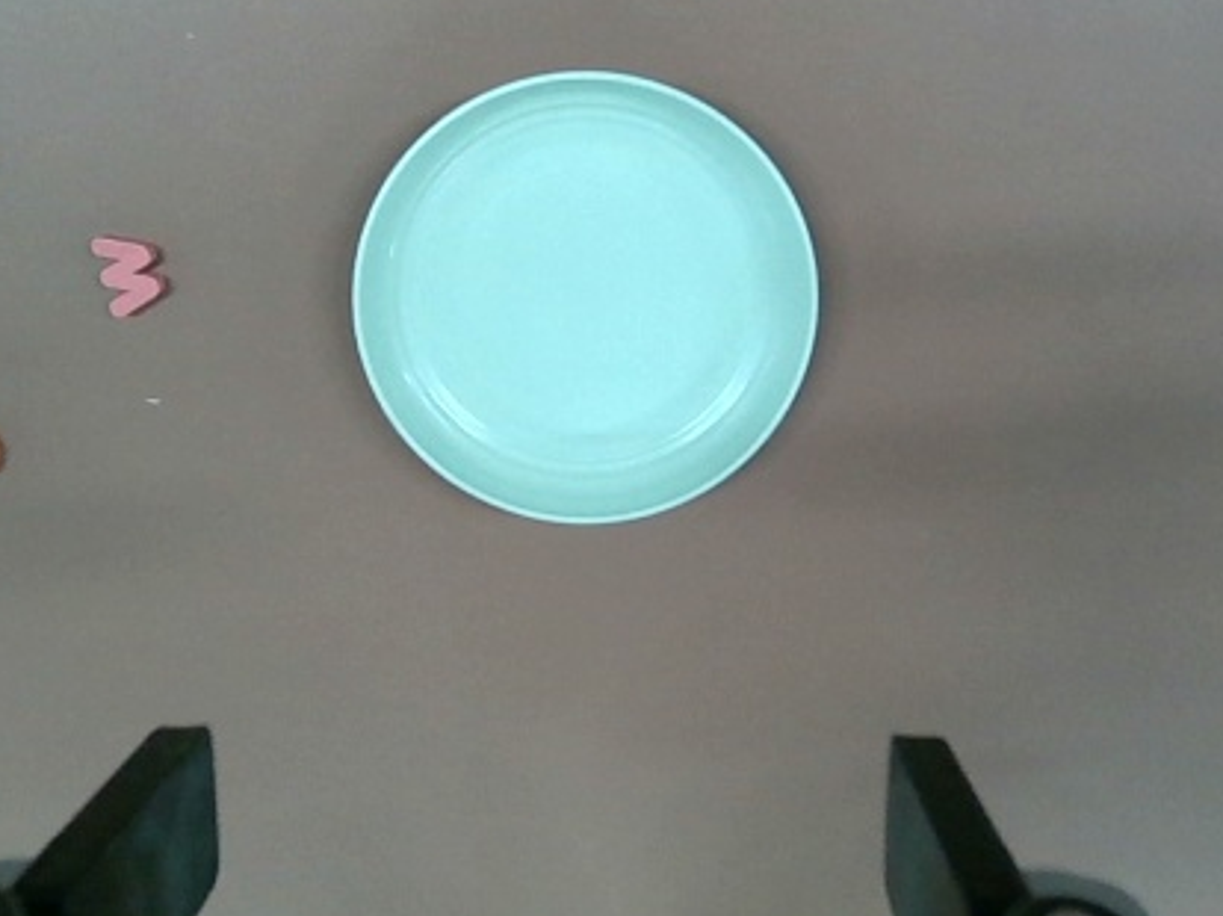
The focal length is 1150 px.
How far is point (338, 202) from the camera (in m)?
0.50
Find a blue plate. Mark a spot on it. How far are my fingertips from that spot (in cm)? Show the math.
Where the fingertips would meet: pixel (561, 760), depth ≈ 16.4 cm
Blue plate: pixel (586, 282), depth ≈ 50.8 cm
Forward = object depth - fingertip depth = 50.8 - 16.4 = 34.4 cm
Right of the fingertips ≈ -1.2 cm
Down from the fingertips ≈ -8.7 cm
Total distance = √(forward² + right² + down²) = √(34.4² + (-1.2)² + (-8.7)²) = 35.5 cm
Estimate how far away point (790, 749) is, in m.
0.58
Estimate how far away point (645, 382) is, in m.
0.52
